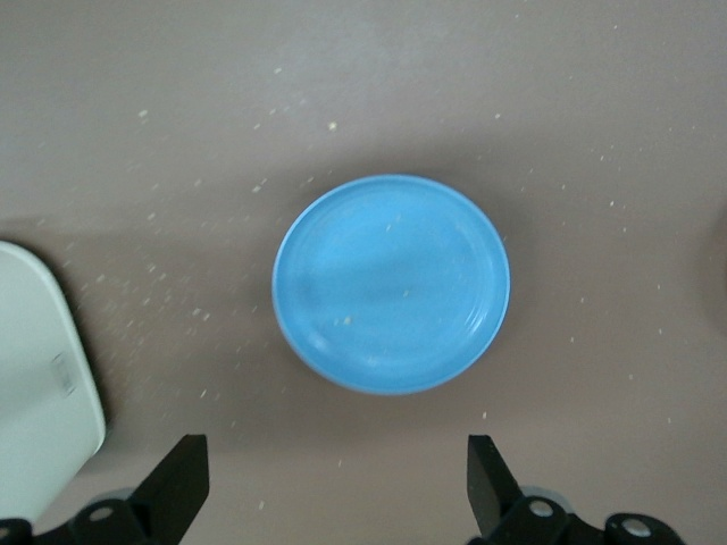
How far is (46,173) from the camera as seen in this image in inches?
14.16

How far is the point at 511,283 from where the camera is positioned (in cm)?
39.6

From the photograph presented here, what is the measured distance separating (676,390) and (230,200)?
18.35 inches

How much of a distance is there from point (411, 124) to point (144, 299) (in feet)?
0.924

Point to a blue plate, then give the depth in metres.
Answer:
(392, 284), 0.388 metres

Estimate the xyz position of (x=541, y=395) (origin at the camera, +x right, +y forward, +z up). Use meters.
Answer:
(0.174, 0.440, -0.119)

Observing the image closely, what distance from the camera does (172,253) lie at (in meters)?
0.385

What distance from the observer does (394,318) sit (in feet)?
1.309

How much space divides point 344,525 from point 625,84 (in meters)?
0.515

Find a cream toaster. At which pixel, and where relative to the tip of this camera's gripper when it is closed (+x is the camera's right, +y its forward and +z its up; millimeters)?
(40, 375), offset (-252, 186, -17)

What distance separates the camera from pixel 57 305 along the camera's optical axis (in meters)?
0.375

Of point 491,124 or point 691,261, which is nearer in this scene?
point 491,124

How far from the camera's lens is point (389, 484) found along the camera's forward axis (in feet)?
1.572

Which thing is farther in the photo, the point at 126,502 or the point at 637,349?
the point at 637,349

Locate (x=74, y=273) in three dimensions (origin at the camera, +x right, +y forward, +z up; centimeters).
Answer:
(-26.2, 39.0, 0.4)

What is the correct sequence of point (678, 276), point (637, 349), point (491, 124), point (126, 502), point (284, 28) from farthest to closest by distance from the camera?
point (637, 349) > point (678, 276) > point (491, 124) > point (284, 28) > point (126, 502)

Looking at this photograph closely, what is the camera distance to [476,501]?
0.136 m

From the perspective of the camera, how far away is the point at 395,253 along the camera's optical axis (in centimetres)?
37.7

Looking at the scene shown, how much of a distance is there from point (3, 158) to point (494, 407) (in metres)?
0.490
